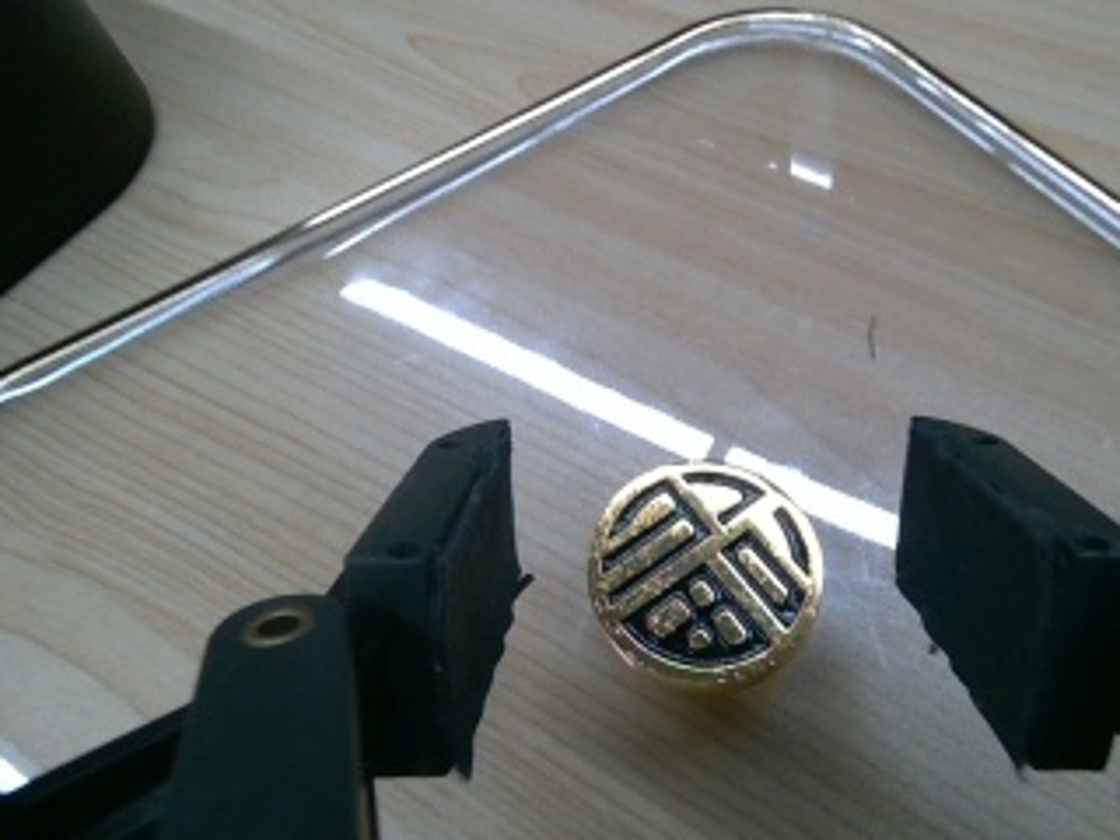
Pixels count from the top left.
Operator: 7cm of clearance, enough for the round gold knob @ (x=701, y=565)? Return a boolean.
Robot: True
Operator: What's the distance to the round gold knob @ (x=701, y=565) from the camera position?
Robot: 9.0cm
